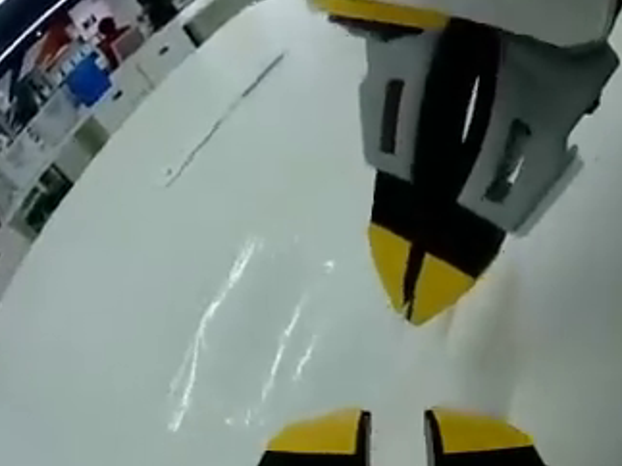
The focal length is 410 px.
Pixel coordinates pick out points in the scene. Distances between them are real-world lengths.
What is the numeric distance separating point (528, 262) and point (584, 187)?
0.06 metres

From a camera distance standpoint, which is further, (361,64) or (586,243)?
(361,64)

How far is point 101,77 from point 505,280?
2.55 meters

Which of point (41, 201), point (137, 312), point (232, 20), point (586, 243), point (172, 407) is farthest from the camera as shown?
point (41, 201)

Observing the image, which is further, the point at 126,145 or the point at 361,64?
the point at 126,145

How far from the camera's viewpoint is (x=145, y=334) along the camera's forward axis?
356mm

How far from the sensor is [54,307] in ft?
1.76

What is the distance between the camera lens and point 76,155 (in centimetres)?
352.2

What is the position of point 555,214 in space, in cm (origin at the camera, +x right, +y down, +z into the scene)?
(14.2, -1.0, 20.8)

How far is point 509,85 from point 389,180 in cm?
5.9

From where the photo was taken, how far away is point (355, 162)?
34.1 cm

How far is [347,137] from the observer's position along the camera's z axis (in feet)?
1.22

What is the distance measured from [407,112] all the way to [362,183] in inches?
7.63

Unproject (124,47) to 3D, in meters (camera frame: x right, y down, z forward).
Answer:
(-2.093, -1.917, 3.732)

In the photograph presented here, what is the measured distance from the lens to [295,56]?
0.60 m

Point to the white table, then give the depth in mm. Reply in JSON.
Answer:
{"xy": [108, 393], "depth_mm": 335}

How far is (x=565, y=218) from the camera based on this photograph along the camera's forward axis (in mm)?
203

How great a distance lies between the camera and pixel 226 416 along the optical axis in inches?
9.81
